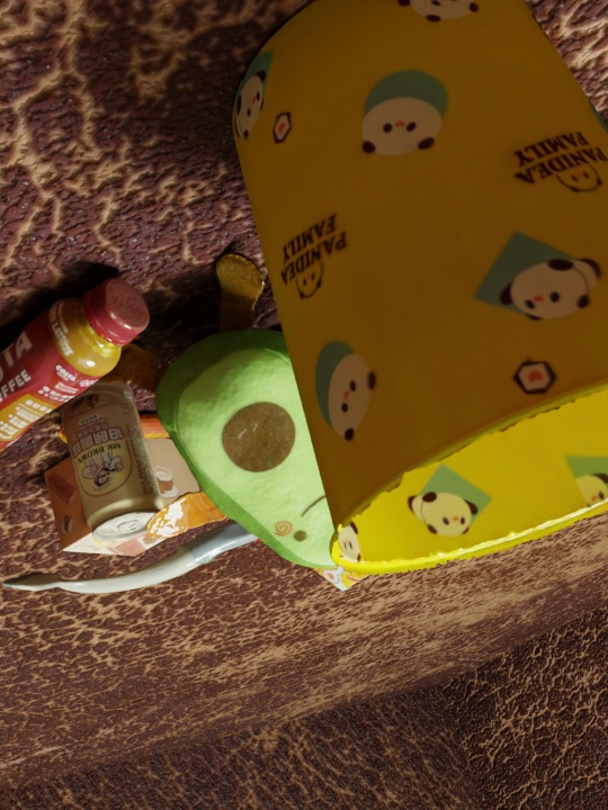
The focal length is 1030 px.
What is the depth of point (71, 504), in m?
0.884
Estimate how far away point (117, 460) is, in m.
0.764
